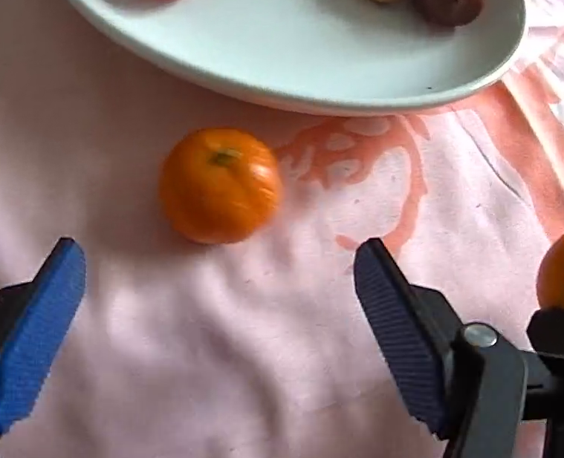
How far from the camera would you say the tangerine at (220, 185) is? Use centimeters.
13.3 centimeters.
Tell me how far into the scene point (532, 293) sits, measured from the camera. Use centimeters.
17.1 centimeters.
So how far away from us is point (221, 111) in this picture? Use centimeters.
17.3 centimeters.
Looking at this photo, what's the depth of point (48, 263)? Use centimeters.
10.0 centimeters.
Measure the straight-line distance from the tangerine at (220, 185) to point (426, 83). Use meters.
0.109 meters.
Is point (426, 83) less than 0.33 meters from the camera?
Yes.
